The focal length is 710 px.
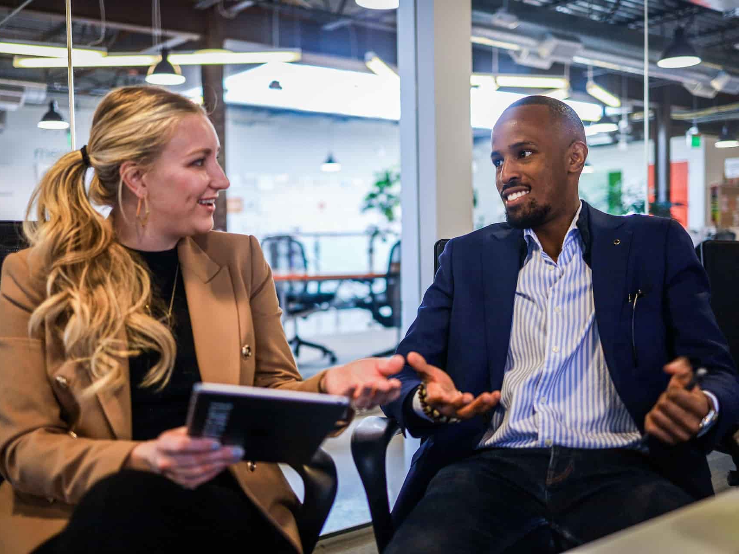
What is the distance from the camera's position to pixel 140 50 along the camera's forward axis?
6814mm

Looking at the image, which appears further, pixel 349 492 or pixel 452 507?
pixel 349 492

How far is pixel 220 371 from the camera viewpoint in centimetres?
142

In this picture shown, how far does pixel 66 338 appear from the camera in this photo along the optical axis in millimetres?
1277

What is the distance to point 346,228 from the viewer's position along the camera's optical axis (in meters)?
14.1

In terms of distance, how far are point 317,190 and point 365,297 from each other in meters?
7.23

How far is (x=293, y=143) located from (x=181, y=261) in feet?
40.2

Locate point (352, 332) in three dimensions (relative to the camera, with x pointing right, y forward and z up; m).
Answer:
(-0.24, 9.76, -0.76)

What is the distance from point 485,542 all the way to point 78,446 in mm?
770

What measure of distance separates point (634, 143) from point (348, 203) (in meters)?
9.94

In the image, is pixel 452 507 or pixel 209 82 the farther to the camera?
pixel 209 82

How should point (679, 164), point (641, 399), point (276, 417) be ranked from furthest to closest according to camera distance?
point (679, 164), point (641, 399), point (276, 417)

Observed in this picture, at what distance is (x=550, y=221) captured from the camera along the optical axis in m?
1.79

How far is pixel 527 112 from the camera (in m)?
1.78

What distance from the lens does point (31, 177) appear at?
2.70 m

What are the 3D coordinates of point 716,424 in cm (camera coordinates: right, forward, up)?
(70, 142, -30)

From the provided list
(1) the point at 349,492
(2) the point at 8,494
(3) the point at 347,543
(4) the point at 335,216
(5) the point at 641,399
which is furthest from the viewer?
(4) the point at 335,216

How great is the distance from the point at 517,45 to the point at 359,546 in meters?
3.96

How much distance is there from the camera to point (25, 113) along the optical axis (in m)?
3.20

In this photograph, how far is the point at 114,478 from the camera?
3.53ft

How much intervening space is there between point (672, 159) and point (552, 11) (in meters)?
1.45

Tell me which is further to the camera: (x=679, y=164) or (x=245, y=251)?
(x=679, y=164)

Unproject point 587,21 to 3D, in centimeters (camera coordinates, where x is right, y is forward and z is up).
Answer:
(168, 546, 198)
